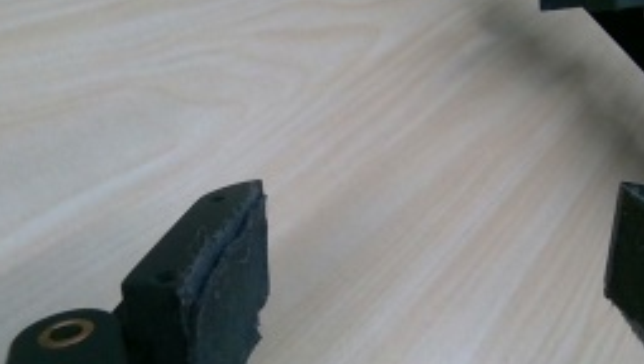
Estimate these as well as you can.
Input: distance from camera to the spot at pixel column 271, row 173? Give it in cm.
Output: 20.0 centimeters.
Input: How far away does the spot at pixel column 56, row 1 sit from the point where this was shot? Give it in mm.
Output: 201 millimeters.
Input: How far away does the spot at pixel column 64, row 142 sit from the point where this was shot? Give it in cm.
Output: 17.6 centimeters.
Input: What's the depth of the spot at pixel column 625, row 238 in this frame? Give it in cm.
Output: 8.6 centimeters.
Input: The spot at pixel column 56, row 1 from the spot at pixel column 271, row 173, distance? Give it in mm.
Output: 94 millimeters.
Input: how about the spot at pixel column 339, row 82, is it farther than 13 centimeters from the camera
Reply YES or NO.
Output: YES.
